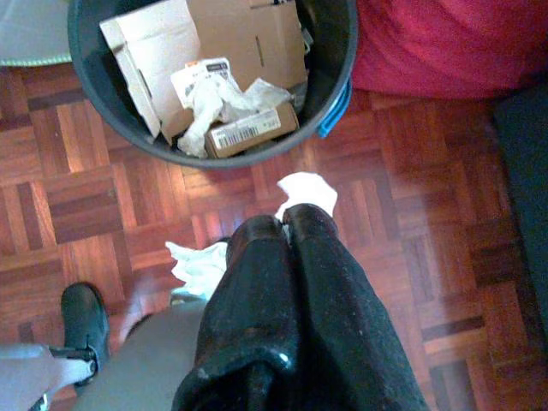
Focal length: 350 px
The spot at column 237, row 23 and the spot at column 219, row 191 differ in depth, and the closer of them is the spot at column 237, row 23.
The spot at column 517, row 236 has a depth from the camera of 68.1 cm.
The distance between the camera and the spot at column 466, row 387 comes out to 68.0 cm.
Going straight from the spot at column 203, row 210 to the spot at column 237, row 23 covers 32.7 cm.
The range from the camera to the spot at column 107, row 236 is 63.5 cm.
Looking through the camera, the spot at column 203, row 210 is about 64.8 cm away.
